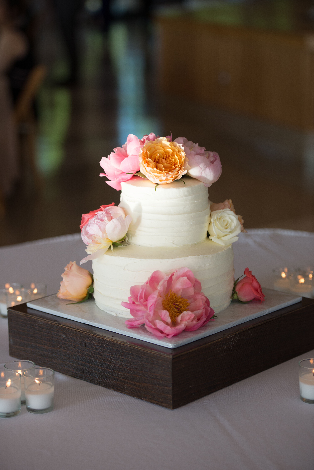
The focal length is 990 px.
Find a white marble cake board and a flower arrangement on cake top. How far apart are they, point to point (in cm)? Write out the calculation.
White marble cake board: pixel (142, 333), depth: about 143.2 cm
Flower arrangement on cake top: pixel (161, 160), depth: about 145.1 cm
Difference in the image plane: about 25.4 cm
Depth difference = 145.1 - 143.2 = 1.9 cm
Total distance = sqrt(difference in the image plane^2 + depth difference^2) = sqrt(25.4^2 + 1.9^2) = 25.5 cm
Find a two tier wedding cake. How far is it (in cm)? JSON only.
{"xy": [161, 222], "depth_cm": 148.2}
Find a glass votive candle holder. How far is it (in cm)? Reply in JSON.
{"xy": [39, 389], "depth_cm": 138.7}
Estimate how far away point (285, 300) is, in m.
1.580
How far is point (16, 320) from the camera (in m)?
1.577
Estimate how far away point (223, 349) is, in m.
1.454
